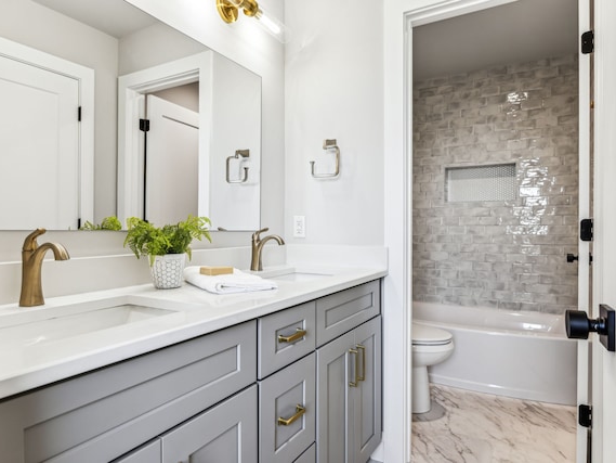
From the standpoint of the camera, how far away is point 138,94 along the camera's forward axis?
137 centimetres

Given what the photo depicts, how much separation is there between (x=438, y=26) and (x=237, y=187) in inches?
75.0

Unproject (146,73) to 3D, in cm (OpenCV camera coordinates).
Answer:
(-59, -58, 140)

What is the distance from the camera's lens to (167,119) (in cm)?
151

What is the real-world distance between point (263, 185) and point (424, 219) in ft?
7.10

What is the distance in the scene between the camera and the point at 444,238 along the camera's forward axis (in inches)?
142

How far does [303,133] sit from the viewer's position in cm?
212

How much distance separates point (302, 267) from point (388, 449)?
38.2 inches

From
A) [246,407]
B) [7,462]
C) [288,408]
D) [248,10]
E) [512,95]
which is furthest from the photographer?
[512,95]

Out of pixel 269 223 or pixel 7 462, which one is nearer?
pixel 7 462

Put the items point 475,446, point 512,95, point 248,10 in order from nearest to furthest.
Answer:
point 248,10 < point 475,446 < point 512,95

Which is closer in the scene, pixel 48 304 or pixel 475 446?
pixel 48 304

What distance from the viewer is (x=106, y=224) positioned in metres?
1.27

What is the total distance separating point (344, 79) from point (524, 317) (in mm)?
2545

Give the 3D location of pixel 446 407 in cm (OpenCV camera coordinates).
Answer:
(91, 115, 253)

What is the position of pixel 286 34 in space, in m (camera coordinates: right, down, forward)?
(-0.12, -1.08, 2.11)

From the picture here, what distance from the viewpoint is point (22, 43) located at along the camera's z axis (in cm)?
106

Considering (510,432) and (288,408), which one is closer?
(288,408)

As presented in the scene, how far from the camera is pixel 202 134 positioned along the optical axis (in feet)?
5.42

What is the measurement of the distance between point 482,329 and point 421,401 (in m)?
0.81

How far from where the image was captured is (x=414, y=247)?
3.75 metres

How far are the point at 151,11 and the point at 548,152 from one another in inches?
123

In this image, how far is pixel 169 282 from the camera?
126 cm
